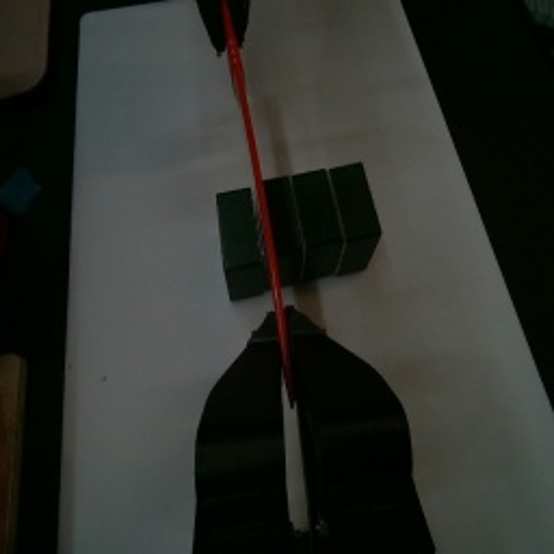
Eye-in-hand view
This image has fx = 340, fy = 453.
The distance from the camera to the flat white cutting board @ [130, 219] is 7.7 in.
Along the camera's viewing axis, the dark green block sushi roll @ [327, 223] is 6.2 in out.
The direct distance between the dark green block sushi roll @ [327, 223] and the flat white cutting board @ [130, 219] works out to 4.6 in.
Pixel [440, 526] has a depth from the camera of 6.1 in.
